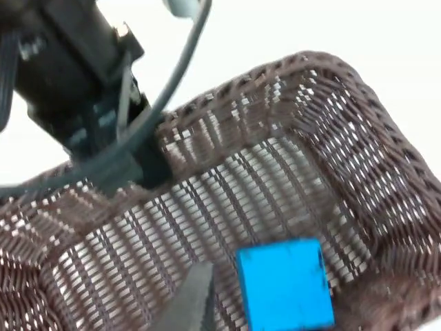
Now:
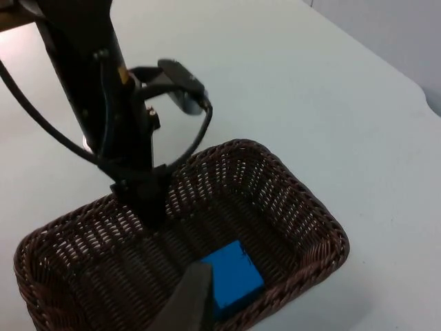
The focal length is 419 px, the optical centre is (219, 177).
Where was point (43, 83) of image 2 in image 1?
hidden
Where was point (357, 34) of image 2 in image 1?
out of view
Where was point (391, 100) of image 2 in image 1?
out of view
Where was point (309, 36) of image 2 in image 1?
out of view
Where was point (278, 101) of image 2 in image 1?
hidden
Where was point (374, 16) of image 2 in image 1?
out of view
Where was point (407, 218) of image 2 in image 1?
out of view
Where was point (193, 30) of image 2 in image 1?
out of view
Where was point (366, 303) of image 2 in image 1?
out of view
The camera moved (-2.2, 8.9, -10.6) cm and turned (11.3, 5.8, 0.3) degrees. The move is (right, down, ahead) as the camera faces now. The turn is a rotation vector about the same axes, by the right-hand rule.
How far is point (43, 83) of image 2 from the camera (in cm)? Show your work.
In image 1: hidden, so can't triangulate
Depth ~ 63.7 cm
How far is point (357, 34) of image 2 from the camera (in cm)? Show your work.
In image 1: out of view, so can't triangulate
Depth ~ 73.5 cm
